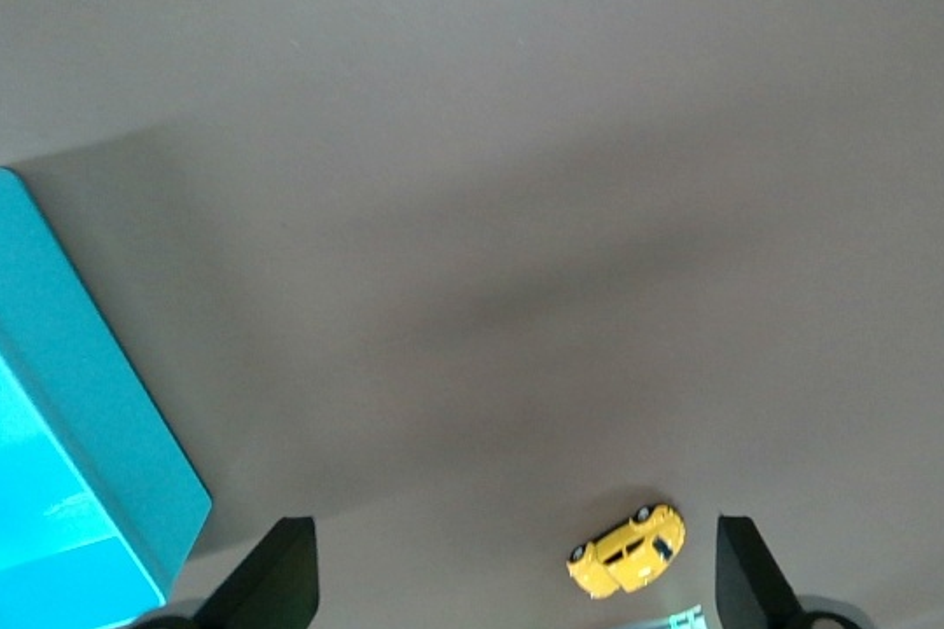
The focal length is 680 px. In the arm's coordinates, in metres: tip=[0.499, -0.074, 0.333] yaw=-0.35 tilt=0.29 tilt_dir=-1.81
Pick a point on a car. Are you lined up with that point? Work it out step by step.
Car: pixel (626, 547)
Where the gripper would land: (528, 182)
Gap right in the image ≈ 0.070 m
Gap up in the image ≈ -0.305 m
Image right, in the arm's axes = (cos(yaw), sin(yaw)) = (cos(-0.35), sin(-0.35)) = (0.939, -0.343)
Image up, in the arm's axes = (-sin(yaw), cos(yaw)) = (0.343, 0.939)
Move = gap right * image right + gap up * image up = 0.070 * (0.939, -0.343) + (-0.305) * (0.343, 0.939) = (-0.039, -0.310) m
Goal = tip + move = (0.499, -0.074) + (-0.039, -0.310) = (0.460, -0.384) m
Length of the move = sqrt((-0.039)^2 + (-0.310)^2) = 0.312 m
Lined up (within 0.02 m)? 0.312 >= 0.02, so no
